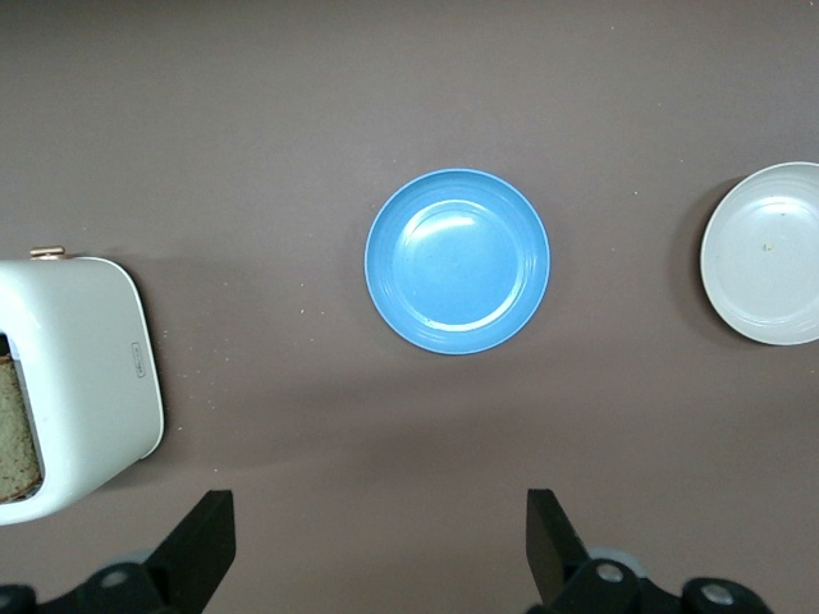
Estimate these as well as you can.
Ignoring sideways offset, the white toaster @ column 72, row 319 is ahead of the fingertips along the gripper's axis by 0.27 m.
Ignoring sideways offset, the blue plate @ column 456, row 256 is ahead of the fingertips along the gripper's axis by 0.39 m.
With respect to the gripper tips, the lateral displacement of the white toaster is 0.29 m left.
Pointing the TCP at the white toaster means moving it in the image up.
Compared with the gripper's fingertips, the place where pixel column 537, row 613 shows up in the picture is lower.
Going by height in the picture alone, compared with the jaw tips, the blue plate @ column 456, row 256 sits higher.
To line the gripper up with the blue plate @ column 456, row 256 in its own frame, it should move 0.06 m right and 0.09 m up.
